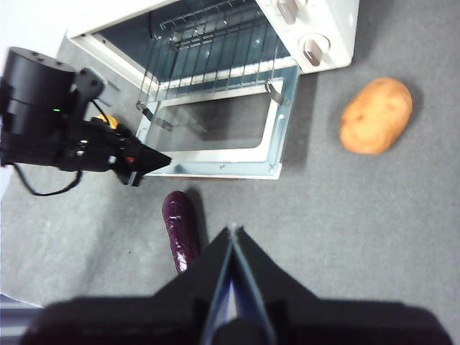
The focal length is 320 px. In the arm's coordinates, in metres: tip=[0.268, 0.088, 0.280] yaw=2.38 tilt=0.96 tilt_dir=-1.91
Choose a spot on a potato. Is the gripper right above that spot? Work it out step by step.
Potato: at (376, 115)
Where the gripper would land: (362, 298)
Error right in the image ≈ 0.056 m
Error up in the image ≈ 0.172 m
Image right, in the arm's axes = (cos(yaw), sin(yaw)) = (cos(2.38), sin(2.38)) = (-0.724, 0.690)
Image up, in the arm's axes = (-sin(yaw), cos(yaw)) = (-0.690, -0.724)
Move = error right * image right + error up * image up = 0.056 * (-0.724, 0.690) + 0.172 * (-0.690, -0.724) = (-0.159, -0.086) m
Goal = tip + move = (0.268, 0.088) + (-0.159, -0.086) = (0.109, 0.002) m
Distance to move = sqrt((-0.159)^2 + (-0.086)^2) = 0.181 m
Lined up (within 0.02 m)? 0.181 >= 0.02, so no
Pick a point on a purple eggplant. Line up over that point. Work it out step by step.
Purple eggplant: at (180, 217)
Where the gripper would land: (362, 298)
Error right in the image ≈ -0.224 m
Error up in the image ≈ 0.114 m
Image right, in the arm's axes = (cos(yaw), sin(yaw)) = (cos(2.38), sin(2.38)) = (-0.724, 0.690)
Image up, in the arm's axes = (-sin(yaw), cos(yaw)) = (-0.690, -0.724)
Move = error right * image right + error up * image up = -0.224 * (-0.724, 0.690) + 0.114 * (-0.690, -0.724) = (0.084, -0.237) m
Goal = tip + move = (0.268, 0.088) + (0.084, -0.237) = (0.352, -0.149) m
Distance to move = sqrt(0.084^2 + (-0.237)^2) = 0.251 m
Lined up to begin with (within 0.02 m)? 0.251 >= 0.02, so no
